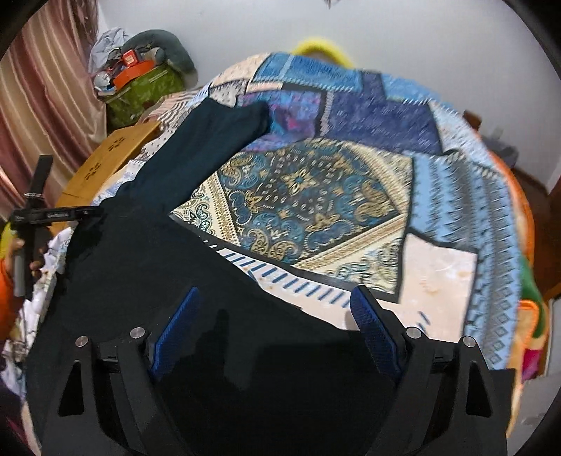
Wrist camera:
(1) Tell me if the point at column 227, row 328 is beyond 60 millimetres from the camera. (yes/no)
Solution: Yes.
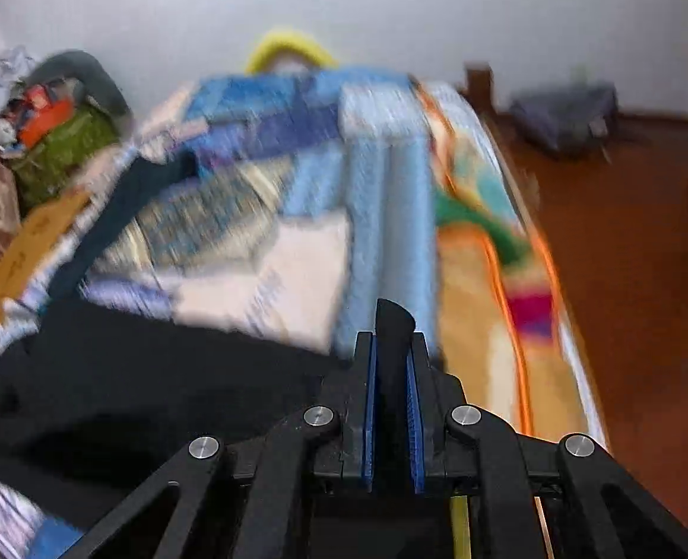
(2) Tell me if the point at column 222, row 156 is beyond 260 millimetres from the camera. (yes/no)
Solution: Yes.
